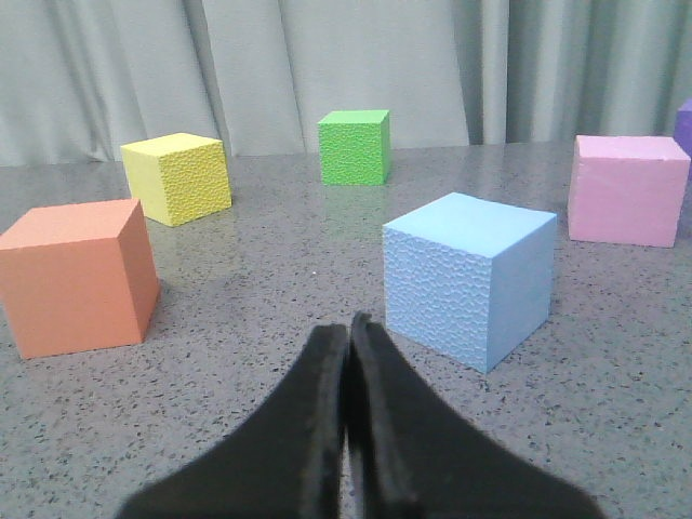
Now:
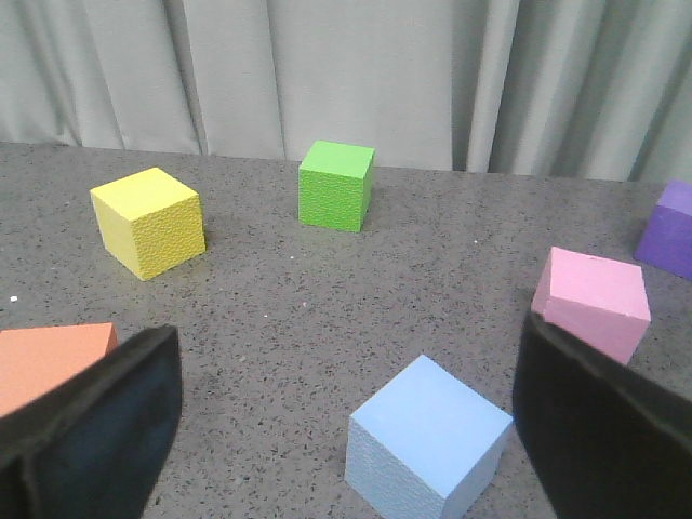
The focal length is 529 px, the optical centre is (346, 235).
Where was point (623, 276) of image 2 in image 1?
[654, 142]
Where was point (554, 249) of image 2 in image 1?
[578, 137]
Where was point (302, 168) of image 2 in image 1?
[320, 125]
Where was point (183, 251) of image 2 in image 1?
[210, 201]
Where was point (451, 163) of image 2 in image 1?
[468, 139]
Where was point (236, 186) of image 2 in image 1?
[259, 170]
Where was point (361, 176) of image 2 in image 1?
[378, 121]
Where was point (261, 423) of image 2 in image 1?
[294, 299]
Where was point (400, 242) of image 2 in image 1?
[425, 187]
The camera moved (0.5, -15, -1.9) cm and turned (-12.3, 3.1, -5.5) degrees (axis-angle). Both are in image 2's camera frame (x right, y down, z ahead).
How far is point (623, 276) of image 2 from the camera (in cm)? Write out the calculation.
Same point in image 1: (654, 142)
Lens distortion: small
Corrected for the turn = (654, 142) rotated by (12.3, -3.1, 5.5) degrees = (646, 54)
Parallax in y = 54 - 276 = -222 px
Pixels from centre = 54 - 235 = -181 px
Depth = (focal length · move down - pixels from centre · move ahead) / parallax = (529 · (-15) - (-181) · (-1.9)) / (-222) = (-7935 - 343.9) / (-222) = -8278.9 / (-222) = 37.3 cm
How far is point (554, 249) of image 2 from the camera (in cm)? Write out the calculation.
Same point in image 1: (578, 137)
Lens distortion: small
Corrected for the turn = (578, 137) rotated by (12.3, -3.1, 5.5) degrees = (572, 40)
Parallax in y = 40 - 249 = -209 px
Pixels from centre = 40 - 235 = -195 px
Depth = (focal length · move down - pixels from centre · move ahead) / parallax = (529 · (-15) - (-195) · (-1.9)) / (-209) = (-7935 - 370.5) / (-209) = -8305.5 / (-209) = 39.7 cm
